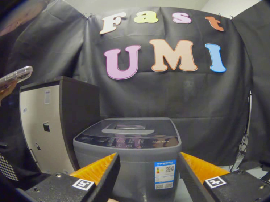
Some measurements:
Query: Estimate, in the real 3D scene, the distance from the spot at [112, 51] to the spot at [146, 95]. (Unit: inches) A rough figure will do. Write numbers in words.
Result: Nineteen inches
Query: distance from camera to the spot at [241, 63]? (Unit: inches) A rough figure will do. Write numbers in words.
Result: Twenty-five inches
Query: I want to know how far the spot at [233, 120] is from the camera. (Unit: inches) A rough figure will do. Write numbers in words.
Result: Twenty-six inches
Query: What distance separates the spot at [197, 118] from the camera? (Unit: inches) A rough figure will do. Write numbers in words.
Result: Twenty-nine inches
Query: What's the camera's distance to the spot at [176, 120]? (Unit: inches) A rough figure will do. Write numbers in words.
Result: Thirty inches
